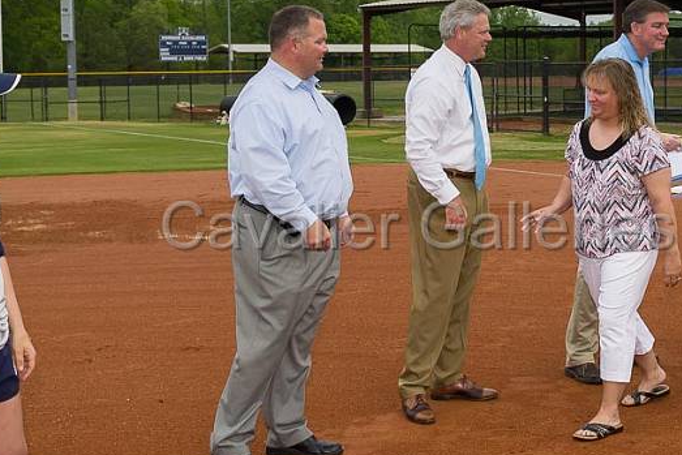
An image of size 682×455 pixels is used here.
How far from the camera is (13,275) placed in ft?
40.3

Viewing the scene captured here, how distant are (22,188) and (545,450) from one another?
625 inches

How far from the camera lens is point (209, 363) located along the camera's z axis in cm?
851

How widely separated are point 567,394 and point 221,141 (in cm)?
2644

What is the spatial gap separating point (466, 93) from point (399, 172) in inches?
595

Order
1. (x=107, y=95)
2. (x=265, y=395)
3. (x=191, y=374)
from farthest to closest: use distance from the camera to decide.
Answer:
1. (x=107, y=95)
2. (x=191, y=374)
3. (x=265, y=395)

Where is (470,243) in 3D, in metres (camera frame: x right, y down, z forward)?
(0.77, 0.09, 7.21)

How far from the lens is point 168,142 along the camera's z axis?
107 ft

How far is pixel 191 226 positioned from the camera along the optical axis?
15624 millimetres

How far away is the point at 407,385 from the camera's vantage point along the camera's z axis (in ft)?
23.4

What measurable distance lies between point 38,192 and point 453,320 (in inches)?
547

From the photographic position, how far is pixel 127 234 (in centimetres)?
1504

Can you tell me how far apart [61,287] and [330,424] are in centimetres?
518

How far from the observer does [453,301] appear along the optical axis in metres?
7.28

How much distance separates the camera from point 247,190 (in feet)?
19.6

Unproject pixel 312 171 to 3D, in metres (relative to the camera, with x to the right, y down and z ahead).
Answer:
(-0.14, -0.28, 6.02)

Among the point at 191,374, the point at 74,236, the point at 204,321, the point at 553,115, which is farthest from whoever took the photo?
the point at 553,115

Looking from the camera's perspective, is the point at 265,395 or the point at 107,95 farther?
the point at 107,95

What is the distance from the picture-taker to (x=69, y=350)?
9.00 meters

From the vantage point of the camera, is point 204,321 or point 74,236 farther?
point 74,236

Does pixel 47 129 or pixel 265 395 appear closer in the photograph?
pixel 265 395

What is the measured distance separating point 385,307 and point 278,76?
4603 mm

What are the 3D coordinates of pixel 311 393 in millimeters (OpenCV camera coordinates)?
(-188, 1051, 7707)
